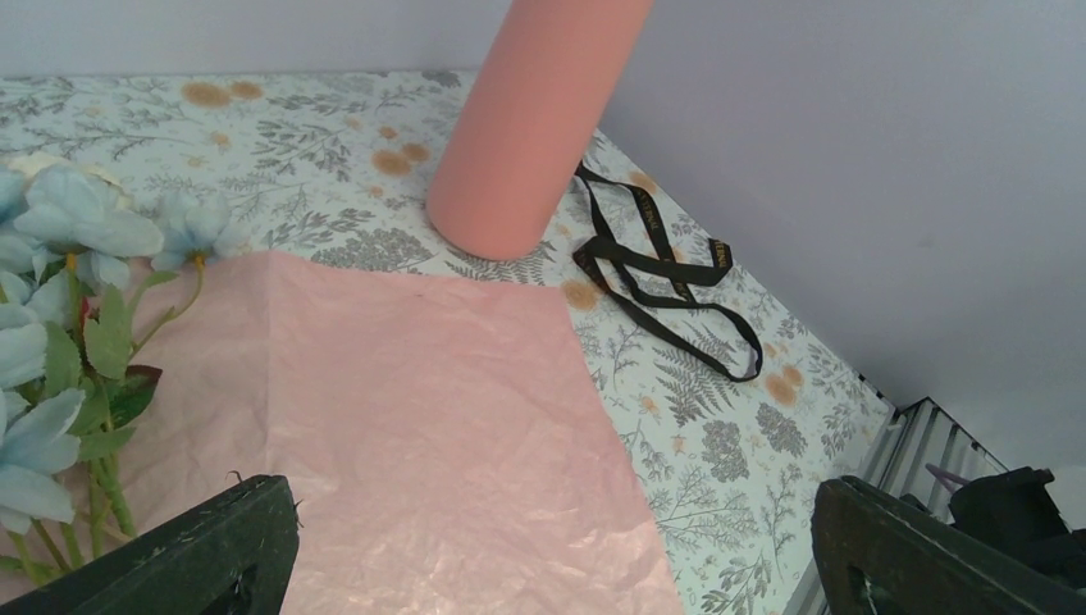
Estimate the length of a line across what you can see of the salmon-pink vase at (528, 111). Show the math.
True span ≈ 10.5 cm
Endpoints: (474, 86), (589, 140)
Span in pixels = √((589 - 474)² + (140 - 86)²) = 127 px
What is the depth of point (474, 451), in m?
0.40
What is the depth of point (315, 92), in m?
0.60
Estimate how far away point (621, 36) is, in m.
0.40
